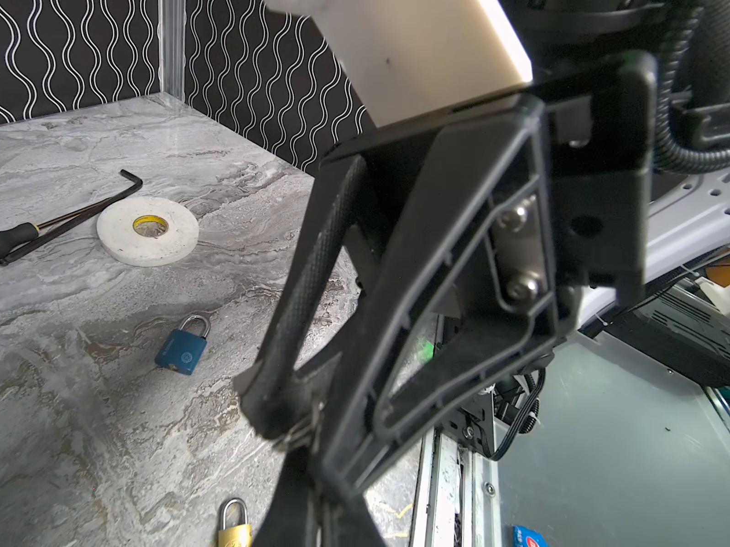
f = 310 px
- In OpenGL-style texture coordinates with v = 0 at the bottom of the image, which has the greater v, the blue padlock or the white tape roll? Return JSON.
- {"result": "the white tape roll"}
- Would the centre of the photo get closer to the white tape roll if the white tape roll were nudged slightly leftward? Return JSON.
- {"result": "no"}
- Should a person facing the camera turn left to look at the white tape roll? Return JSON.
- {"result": "no"}
